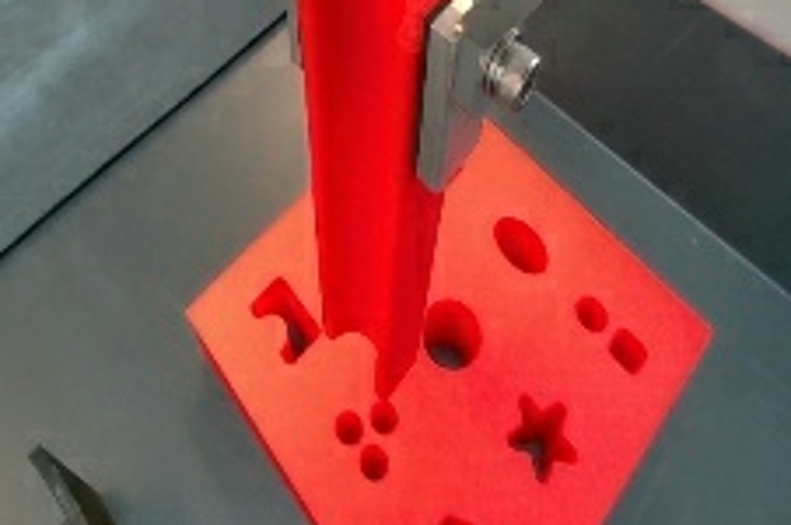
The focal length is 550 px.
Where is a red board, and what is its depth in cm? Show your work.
Position in the image: (568, 355)
Edges: (313, 521), (603, 231)
Size in the image = sqrt((603 - 313)^2 + (521 - 231)^2) = 410 px
Actual size: about 22.2 cm
Distance = focal length * actual size / size in the image = 550 * 22.2 / 410 = 29.8 cm
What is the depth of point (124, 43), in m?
0.448
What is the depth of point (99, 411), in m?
0.358
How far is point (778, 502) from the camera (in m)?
0.324
